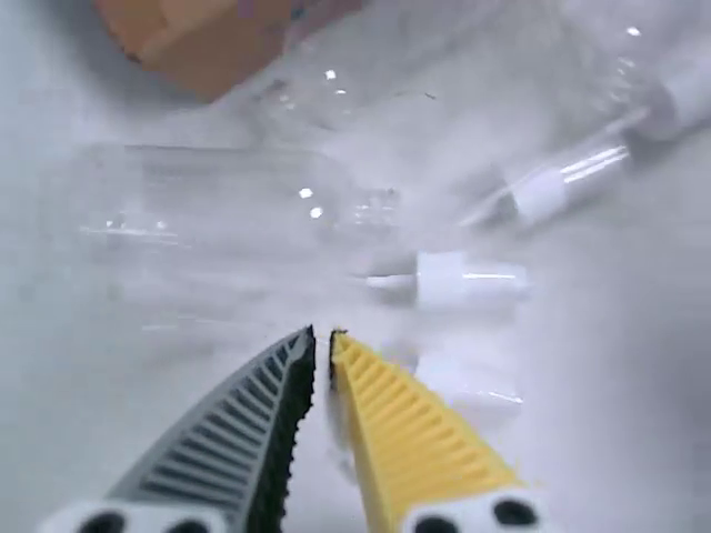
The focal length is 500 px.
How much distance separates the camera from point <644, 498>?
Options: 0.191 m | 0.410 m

0.191 m

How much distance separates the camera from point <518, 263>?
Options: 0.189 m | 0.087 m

0.189 m

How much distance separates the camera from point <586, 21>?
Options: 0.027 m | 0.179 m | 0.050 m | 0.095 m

0.179 m

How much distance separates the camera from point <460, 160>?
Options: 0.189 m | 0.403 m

0.189 m

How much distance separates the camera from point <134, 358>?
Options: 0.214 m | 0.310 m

0.214 m

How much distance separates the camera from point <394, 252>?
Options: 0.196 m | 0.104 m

0.196 m

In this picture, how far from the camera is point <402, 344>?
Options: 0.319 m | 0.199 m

0.199 m

